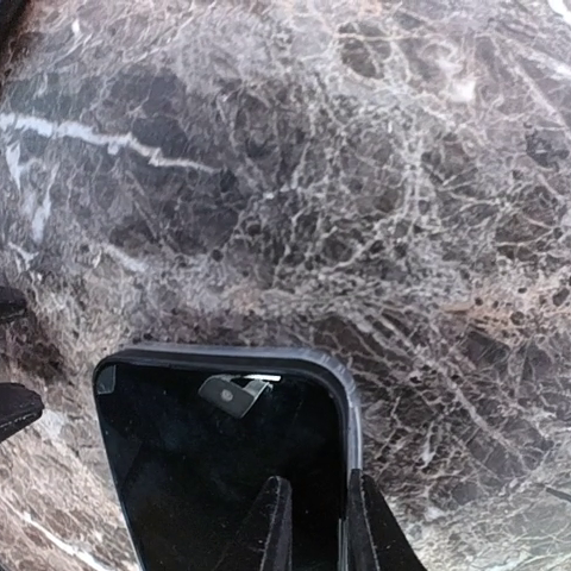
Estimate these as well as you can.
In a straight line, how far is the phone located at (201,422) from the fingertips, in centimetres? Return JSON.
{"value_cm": 3.5}
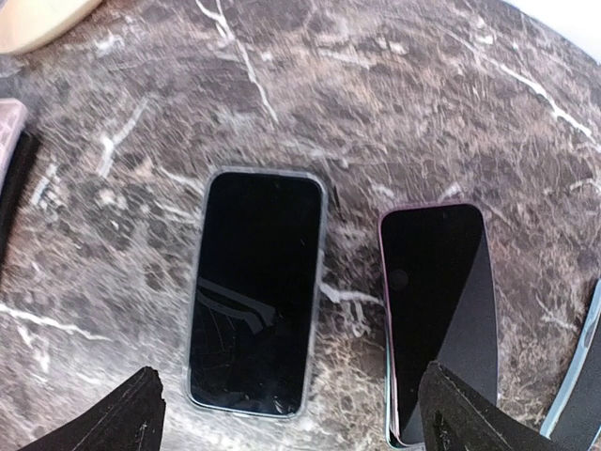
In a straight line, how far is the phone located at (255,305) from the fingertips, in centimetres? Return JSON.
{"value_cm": 8.9}
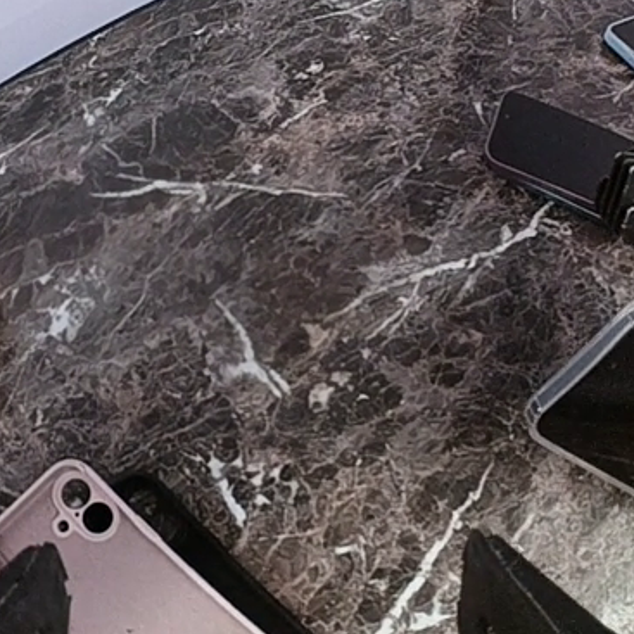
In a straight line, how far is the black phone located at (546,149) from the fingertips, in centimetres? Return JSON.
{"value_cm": 35.0}
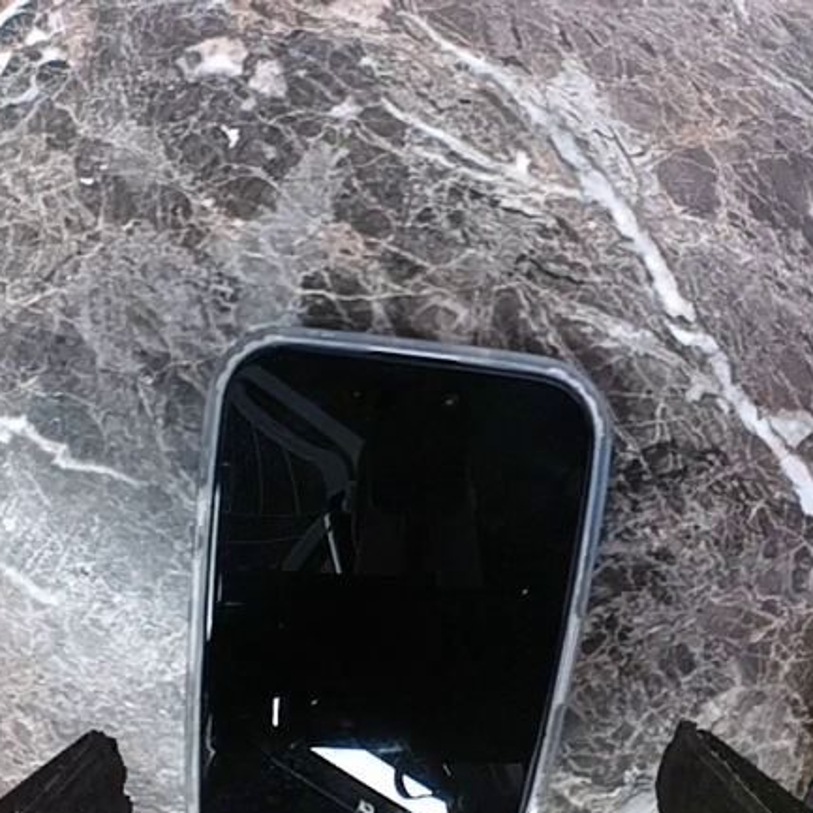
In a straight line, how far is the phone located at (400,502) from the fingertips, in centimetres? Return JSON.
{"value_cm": 5.0}
